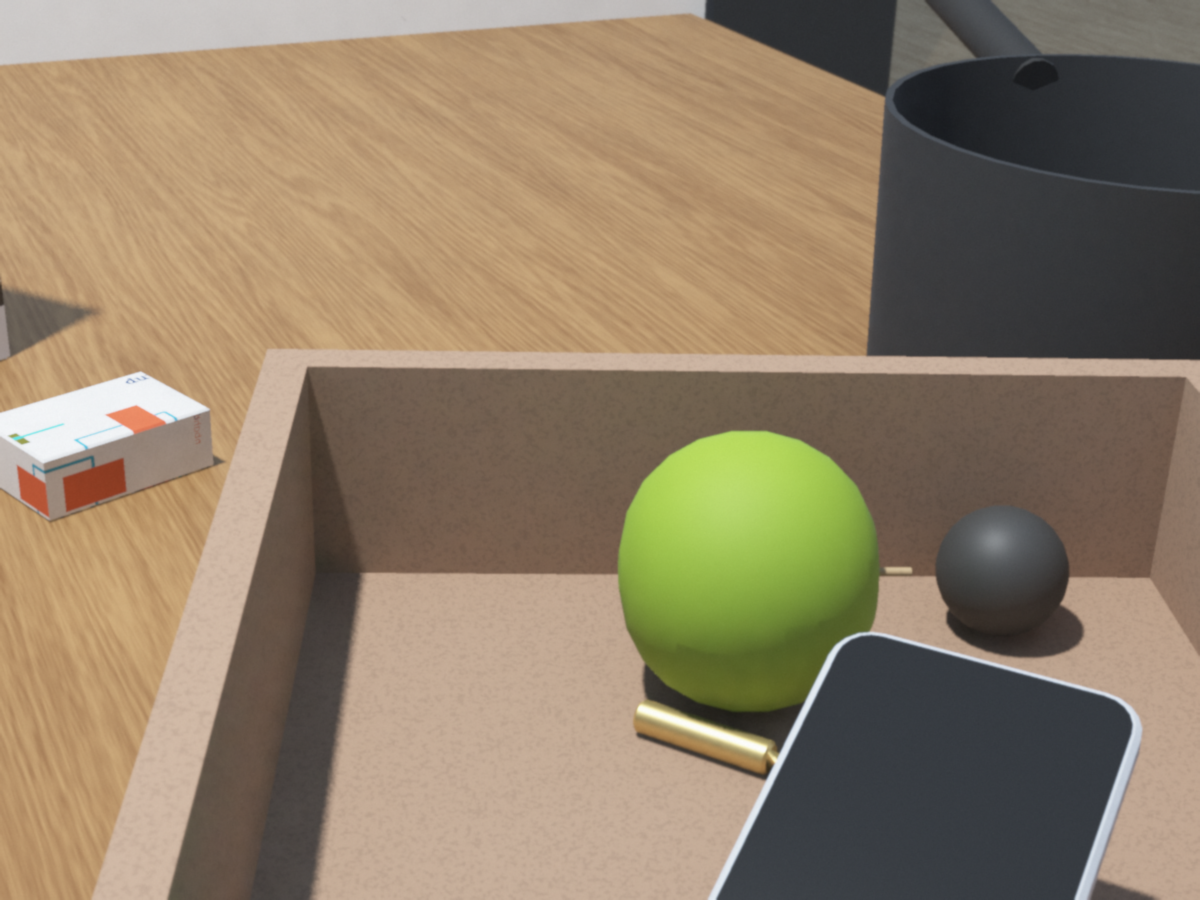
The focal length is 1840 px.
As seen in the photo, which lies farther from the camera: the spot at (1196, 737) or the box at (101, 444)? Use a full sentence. Between the spot at (1196, 737) and the box at (101, 444), the greater distance from the camera belongs to the box at (101, 444).
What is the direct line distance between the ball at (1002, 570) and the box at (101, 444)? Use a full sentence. The direct distance between the ball at (1002, 570) and the box at (101, 444) works out to 30.3cm.
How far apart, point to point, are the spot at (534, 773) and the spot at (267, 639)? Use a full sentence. The actual distance between the spot at (534, 773) and the spot at (267, 639) is close to 8.1cm.
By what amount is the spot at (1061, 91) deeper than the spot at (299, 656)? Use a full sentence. The difference in camera distance, the spot at (1061, 91) minus the spot at (299, 656), is 25.2cm.
